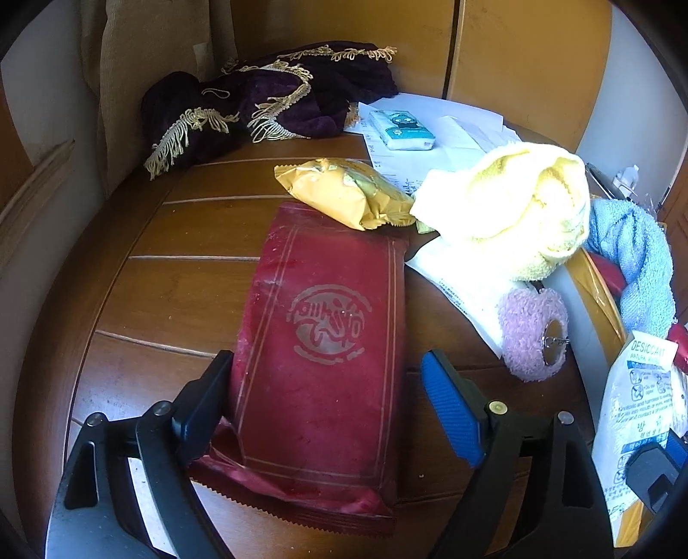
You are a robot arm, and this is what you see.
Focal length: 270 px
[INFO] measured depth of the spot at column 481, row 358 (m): 0.12
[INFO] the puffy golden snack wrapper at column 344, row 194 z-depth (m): 0.14
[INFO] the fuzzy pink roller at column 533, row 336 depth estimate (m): 0.09
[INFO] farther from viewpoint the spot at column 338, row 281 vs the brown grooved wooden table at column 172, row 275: brown grooved wooden table at column 172, row 275
